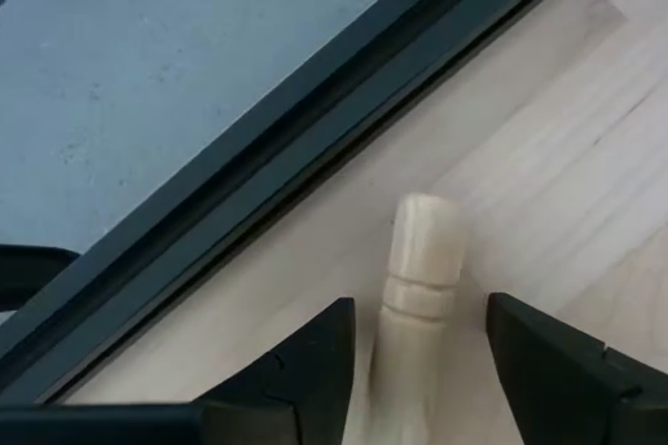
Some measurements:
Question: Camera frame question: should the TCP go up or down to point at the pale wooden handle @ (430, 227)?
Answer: up

